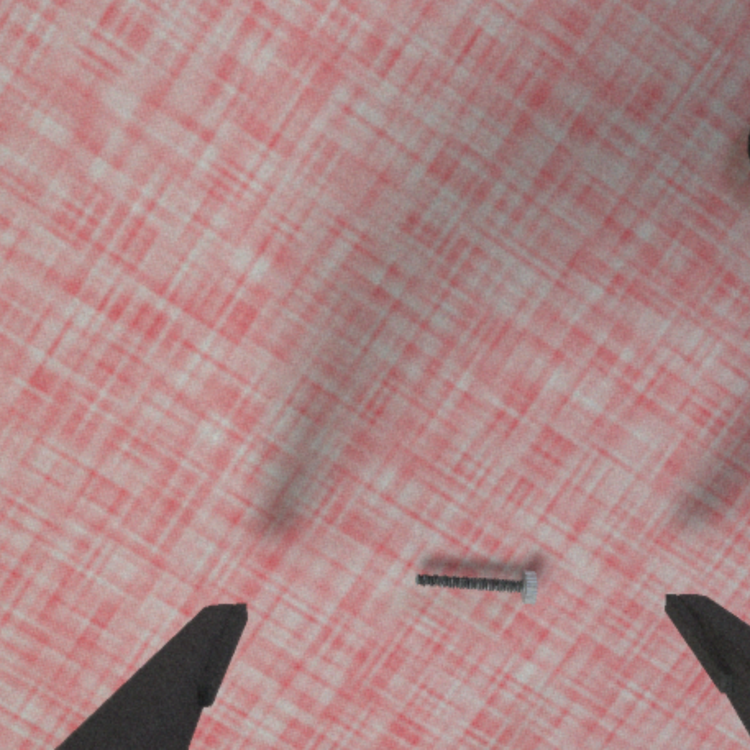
**Question:** from the fingertips, is the spot at (81, 99) under 0.06 m away
**Answer:** No.

**Question:** which way to nudge the arm for the spot at (591, 491), left or right
**Answer:** For the spot at (591, 491), it's right.

**Question:** how far left right up down to get on the spot at (652, 747)
**Answer:** About 0.049 m right and 0.046 m down.

**Question:** Seen from my wrist camera, is the spot at (591, 491) above or below my line, and how far?
**Answer:** Approximately 0.019 m up.

**Question:** The gripper tips — how far from the bolt?
**Answer:** Around 0.014 m, I'd say.

**Question:** How far ahead of the fingertips is the spot at (652, 747), measured along the gripper's pointing direction?
**Answer:** The spot at (652, 747): 0.018 m.

